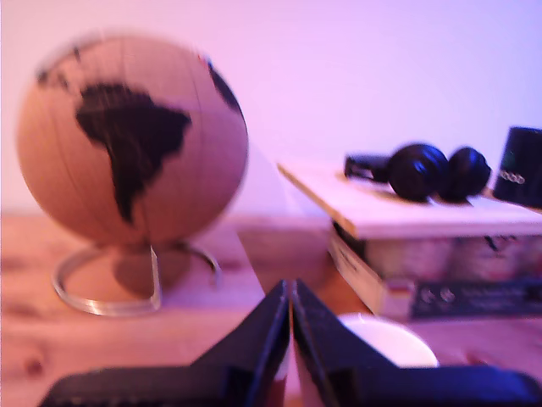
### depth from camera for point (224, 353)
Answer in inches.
3.3

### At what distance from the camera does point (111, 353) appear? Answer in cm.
38.4

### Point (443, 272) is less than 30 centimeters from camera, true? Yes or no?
No

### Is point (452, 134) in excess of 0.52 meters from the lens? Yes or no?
Yes

